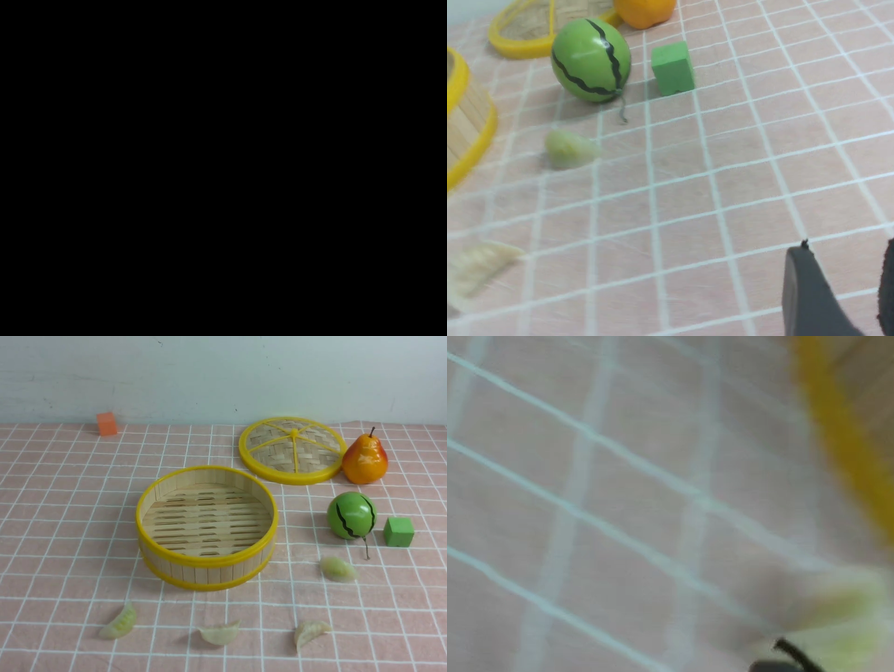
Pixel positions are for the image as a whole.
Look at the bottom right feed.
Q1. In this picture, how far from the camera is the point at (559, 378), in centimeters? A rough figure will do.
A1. approx. 38 cm

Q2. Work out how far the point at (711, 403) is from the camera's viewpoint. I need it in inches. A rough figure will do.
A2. approx. 17 in

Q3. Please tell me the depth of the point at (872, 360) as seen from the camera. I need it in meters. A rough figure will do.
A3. approx. 0.41 m

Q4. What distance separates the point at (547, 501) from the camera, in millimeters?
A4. approx. 336 mm

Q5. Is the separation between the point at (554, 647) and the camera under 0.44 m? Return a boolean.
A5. true

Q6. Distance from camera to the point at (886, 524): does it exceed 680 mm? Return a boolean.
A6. false

